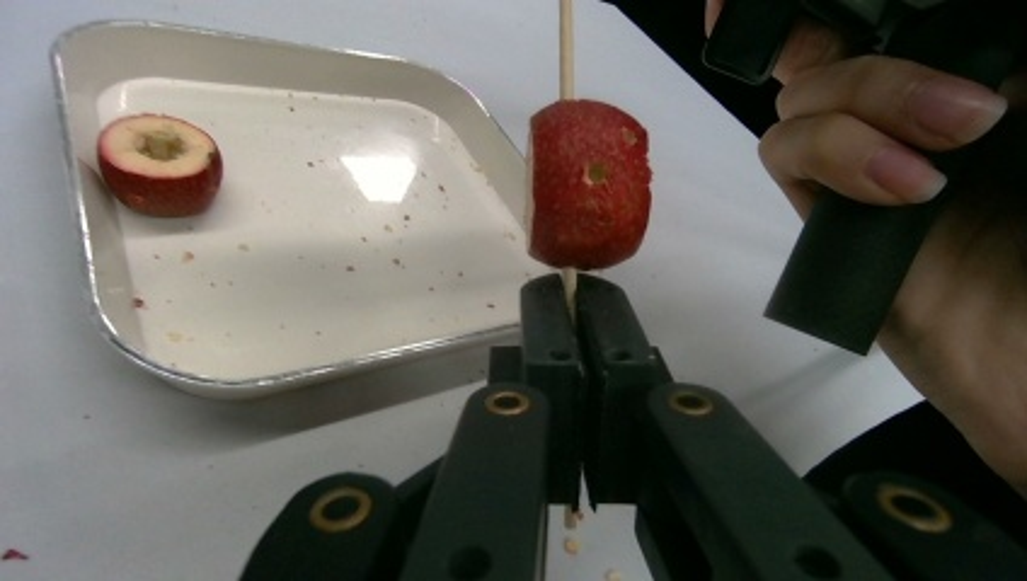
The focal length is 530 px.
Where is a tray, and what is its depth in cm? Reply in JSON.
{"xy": [352, 267], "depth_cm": 16.6}
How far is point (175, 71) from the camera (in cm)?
18.9
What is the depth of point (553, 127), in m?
0.086
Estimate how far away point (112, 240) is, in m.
0.136
